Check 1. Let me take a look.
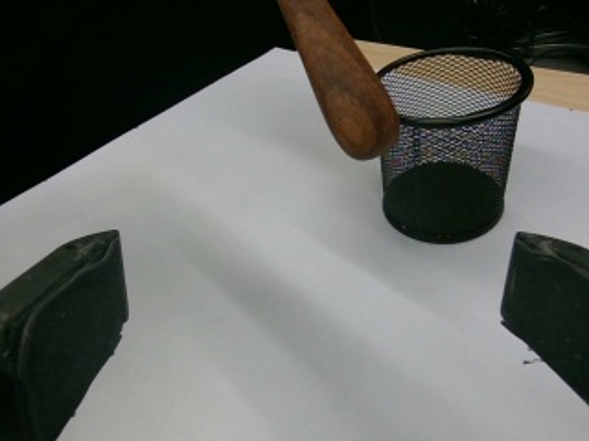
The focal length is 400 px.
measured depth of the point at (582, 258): 7.5 cm
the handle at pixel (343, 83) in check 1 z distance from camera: 16.8 cm
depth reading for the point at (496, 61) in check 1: 24.1 cm
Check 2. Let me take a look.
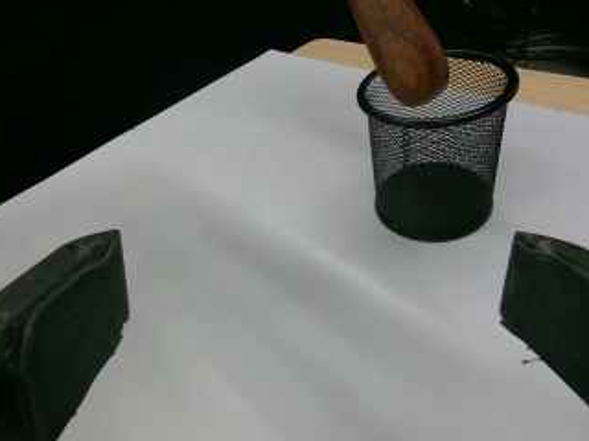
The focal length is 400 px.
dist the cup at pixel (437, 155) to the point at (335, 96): 25.7 cm
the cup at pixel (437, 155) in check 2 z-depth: 23.1 cm
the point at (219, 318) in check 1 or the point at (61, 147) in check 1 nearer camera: the point at (219, 318) in check 1
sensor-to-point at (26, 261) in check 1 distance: 36.2 cm
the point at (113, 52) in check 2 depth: 86.8 cm
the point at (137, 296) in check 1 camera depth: 30.0 cm
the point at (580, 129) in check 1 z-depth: 32.6 cm
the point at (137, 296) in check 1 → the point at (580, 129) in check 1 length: 37.3 cm
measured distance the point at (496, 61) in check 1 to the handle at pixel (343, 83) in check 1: 12.9 cm
